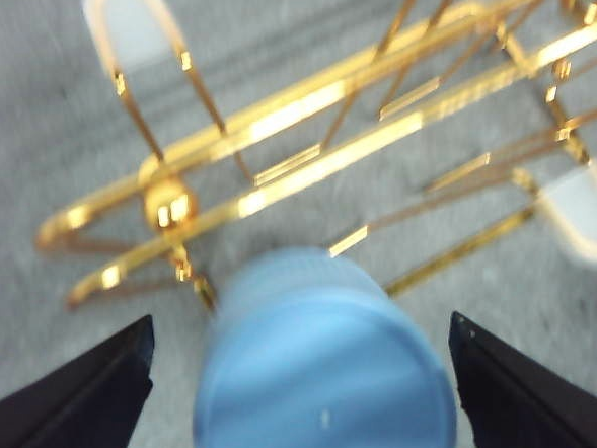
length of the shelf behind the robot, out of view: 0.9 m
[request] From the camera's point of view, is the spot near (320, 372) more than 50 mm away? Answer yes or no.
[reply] Yes
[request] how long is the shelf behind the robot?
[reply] it's 0.9 m
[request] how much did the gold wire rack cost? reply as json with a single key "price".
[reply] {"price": "can't tell from the photo"}
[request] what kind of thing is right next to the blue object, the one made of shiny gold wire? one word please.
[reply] rack
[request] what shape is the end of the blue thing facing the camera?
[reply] it looks round.
